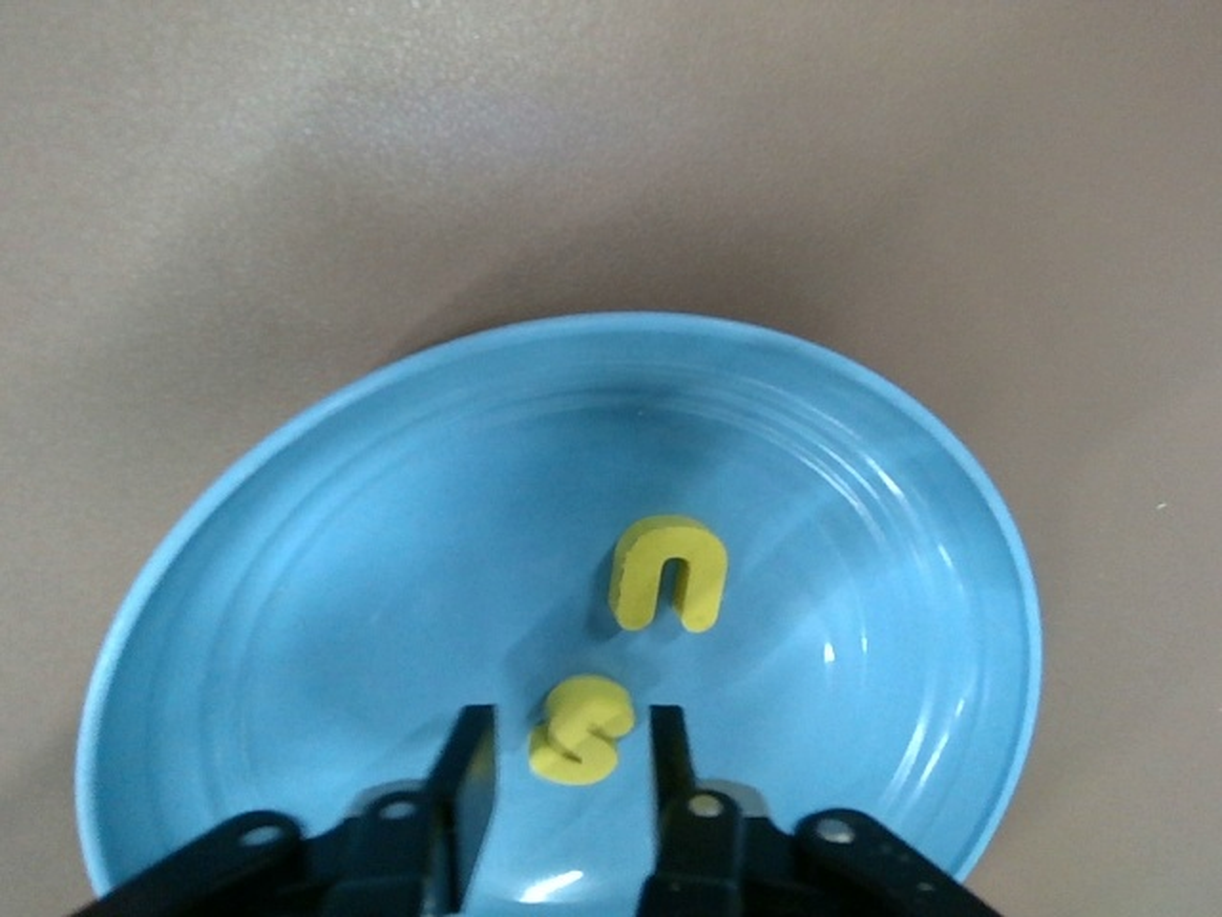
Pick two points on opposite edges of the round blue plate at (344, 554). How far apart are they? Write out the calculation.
Actual size ≈ 18.0 cm
Opposite edges: (117, 615), (1039, 615)
Size in the image = 1039 − 117 = 922 px
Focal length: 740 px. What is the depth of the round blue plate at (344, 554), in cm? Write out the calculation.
Depth = focal length × actual size ÷ size in the image = 740 × 18.0 ÷ 922 = 14.4 cm
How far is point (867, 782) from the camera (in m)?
0.190
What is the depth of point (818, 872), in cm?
10.2
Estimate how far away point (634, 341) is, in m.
0.134
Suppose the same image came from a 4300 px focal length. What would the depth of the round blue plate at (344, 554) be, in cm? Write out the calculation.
Depth = focal length × actual size ÷ size in the image = 4300 × 18.0 ÷ 922 = 83.9 cm
